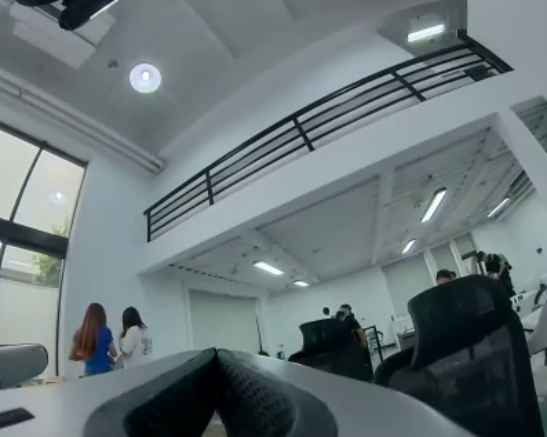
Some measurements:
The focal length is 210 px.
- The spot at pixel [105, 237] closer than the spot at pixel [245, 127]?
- Yes
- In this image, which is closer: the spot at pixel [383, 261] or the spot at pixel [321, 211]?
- The spot at pixel [321, 211]
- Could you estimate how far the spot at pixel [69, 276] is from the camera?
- Around 1.77 metres
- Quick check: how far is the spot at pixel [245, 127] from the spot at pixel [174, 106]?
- Around 2.04 metres
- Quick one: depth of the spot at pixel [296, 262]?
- Around 4.63 metres
